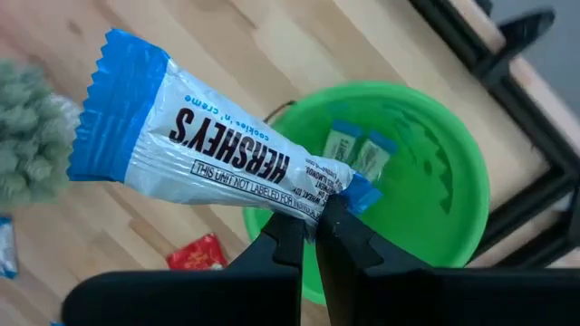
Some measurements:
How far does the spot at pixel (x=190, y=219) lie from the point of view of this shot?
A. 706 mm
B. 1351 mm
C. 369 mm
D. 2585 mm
C
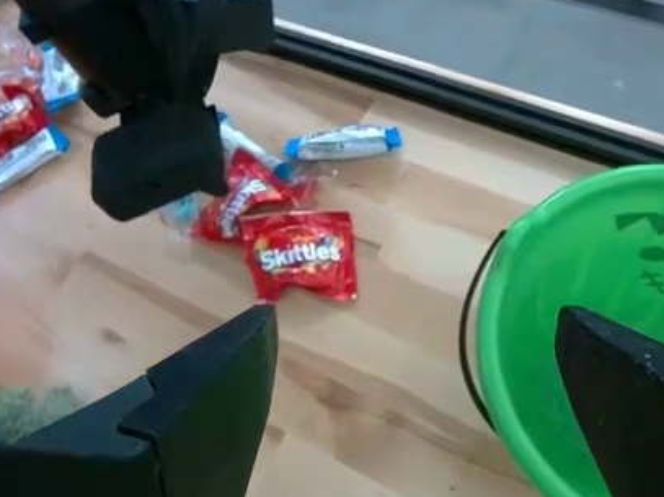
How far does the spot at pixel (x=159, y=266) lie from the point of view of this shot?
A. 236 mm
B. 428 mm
B
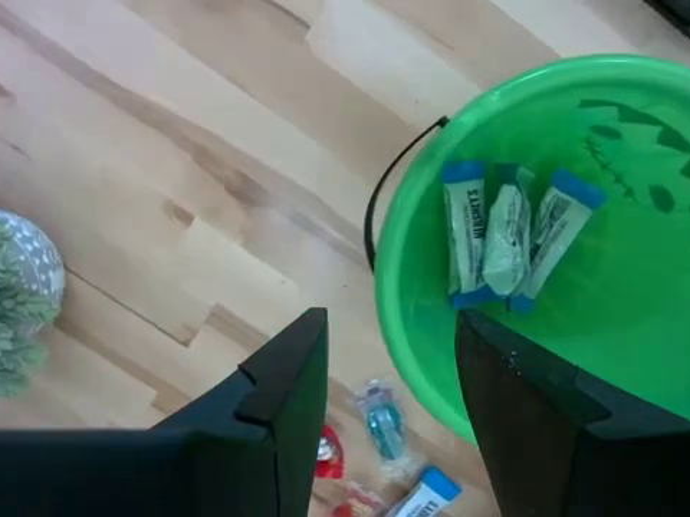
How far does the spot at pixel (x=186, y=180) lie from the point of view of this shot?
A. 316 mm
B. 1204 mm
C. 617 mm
A
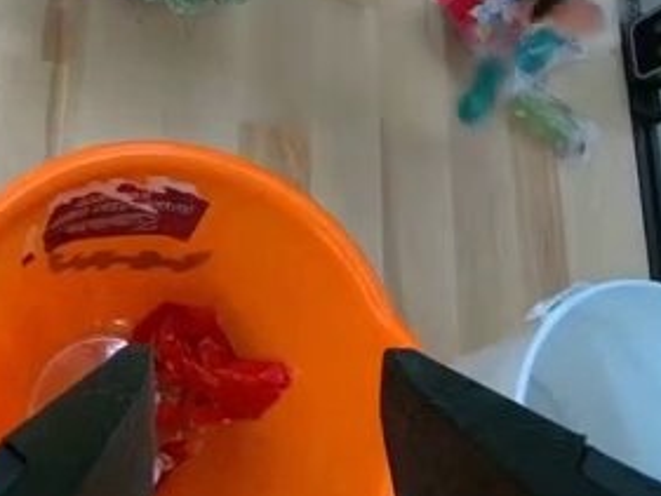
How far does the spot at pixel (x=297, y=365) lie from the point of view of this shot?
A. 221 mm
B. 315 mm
B
